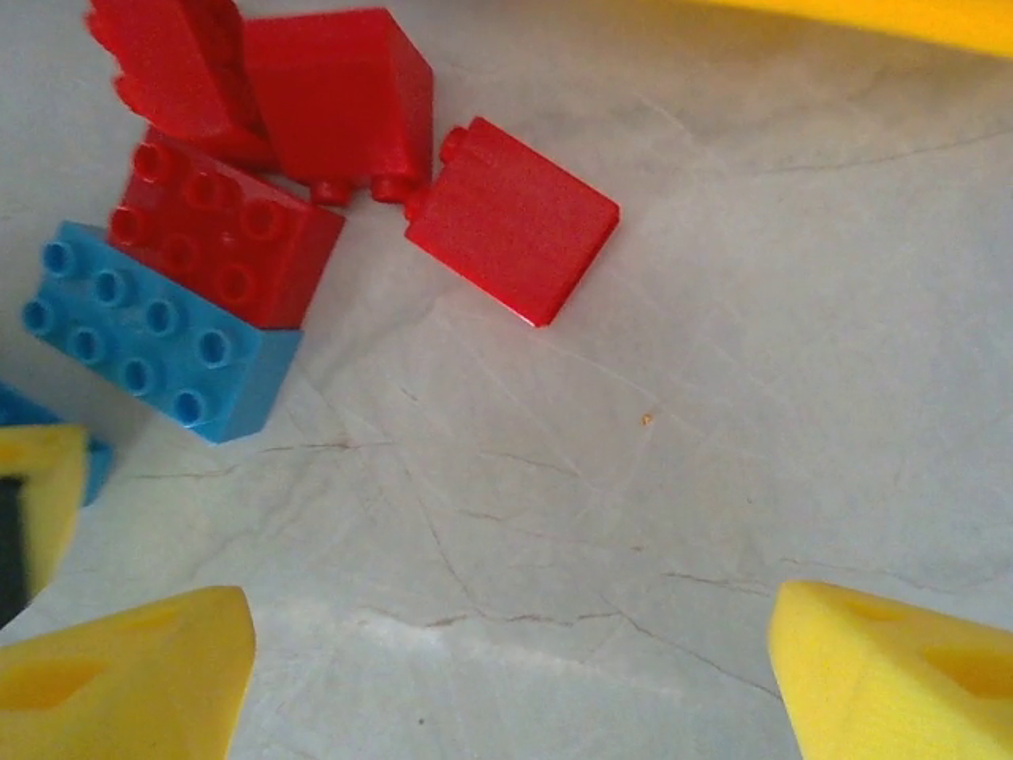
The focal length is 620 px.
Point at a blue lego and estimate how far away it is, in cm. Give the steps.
Position in the image: (212, 371)
Opposite edges: (43, 279), (276, 397)
Span in pixels = sqrt((276 - 43)^2 + (397 - 279)^2) = 261 px
Actual span: about 6.5 cm
Distance = focal length * actual span / span in pixels = 620 * 6.5 / 261 = 15.4 cm
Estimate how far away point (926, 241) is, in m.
0.134
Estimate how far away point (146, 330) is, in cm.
14.9
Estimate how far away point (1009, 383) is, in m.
0.133
